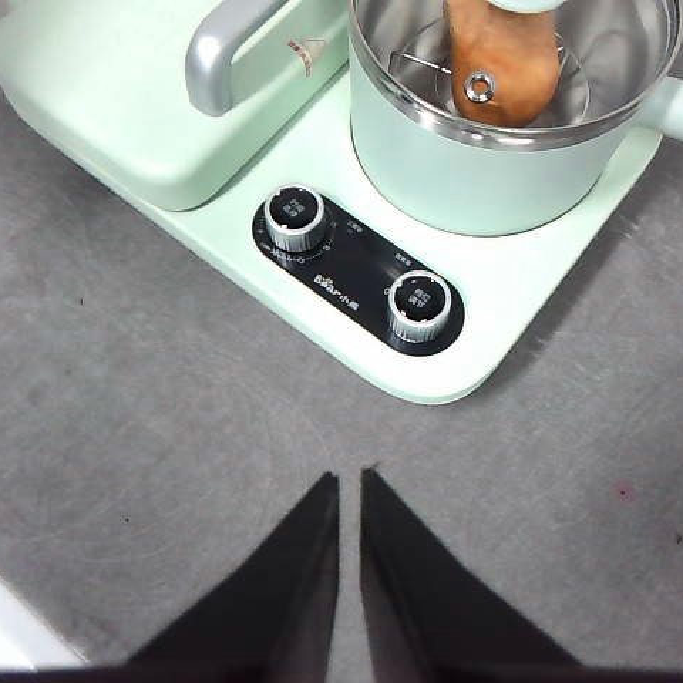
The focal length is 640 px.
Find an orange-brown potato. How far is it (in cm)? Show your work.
Position in the image: (511, 46)
Edge pixels: (453, 63), (558, 63)
Apparent size = 558 - 453 = 105 px
True size: about 5.0 cm
Distance = focal length * true size / apparent size = 640 * 5.0 / 105 = 30.5 cm
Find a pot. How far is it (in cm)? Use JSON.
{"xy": [464, 177], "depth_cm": 31.4}
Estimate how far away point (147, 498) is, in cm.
36.7
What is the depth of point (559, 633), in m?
0.341
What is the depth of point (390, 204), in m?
0.370
